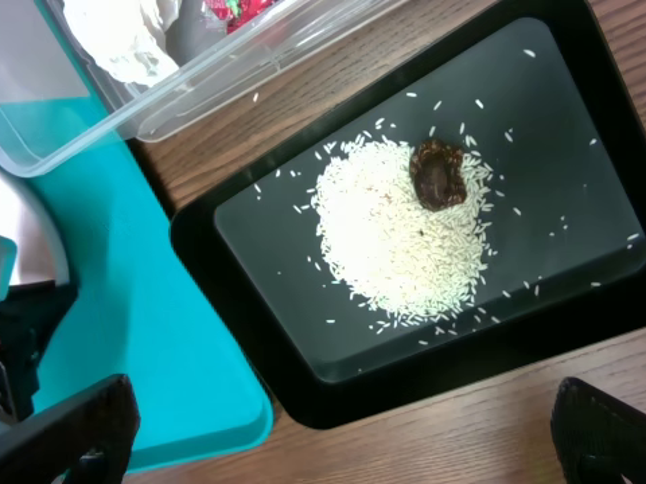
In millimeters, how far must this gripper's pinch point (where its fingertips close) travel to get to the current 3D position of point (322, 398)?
259

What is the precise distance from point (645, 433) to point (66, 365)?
0.478 m

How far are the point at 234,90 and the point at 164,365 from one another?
24.8cm

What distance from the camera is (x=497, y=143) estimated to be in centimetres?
25.2

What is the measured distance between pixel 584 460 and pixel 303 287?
0.251 meters

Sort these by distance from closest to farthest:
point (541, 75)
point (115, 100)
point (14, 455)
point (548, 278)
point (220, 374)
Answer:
point (14, 455)
point (541, 75)
point (548, 278)
point (115, 100)
point (220, 374)

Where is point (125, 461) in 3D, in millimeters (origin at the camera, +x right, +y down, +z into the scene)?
(-41, 46, 93)

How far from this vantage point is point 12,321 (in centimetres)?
28.5

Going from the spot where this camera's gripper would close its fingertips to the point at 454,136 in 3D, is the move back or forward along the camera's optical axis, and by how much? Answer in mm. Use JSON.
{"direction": "forward", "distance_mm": 162}

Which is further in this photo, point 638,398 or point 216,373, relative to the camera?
point 216,373

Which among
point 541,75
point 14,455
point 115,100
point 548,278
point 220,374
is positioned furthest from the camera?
point 220,374

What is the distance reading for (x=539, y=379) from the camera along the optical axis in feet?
0.983

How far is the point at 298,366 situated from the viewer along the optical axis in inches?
13.46

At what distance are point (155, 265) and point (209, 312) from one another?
5.7 cm

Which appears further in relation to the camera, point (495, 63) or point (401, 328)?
point (401, 328)

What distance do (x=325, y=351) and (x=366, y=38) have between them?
8.78 inches

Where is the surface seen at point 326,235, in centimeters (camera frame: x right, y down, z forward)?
(0.3, -0.4, 30.3)

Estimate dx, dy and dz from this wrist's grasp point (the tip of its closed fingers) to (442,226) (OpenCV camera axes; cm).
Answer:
(7.2, -4.4, 18.0)

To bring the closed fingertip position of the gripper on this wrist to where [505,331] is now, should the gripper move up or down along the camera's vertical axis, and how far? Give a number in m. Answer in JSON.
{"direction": "down", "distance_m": 0.026}

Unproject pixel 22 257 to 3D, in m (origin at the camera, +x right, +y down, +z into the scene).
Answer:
(-0.253, 0.013, 0.377)

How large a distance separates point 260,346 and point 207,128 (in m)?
0.159

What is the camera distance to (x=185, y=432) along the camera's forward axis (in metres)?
0.417

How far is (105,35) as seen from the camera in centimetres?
25.0

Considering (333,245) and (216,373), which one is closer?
(333,245)

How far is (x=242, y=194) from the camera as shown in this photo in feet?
1.020

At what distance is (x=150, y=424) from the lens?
0.427 metres

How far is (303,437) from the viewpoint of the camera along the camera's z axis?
381 millimetres
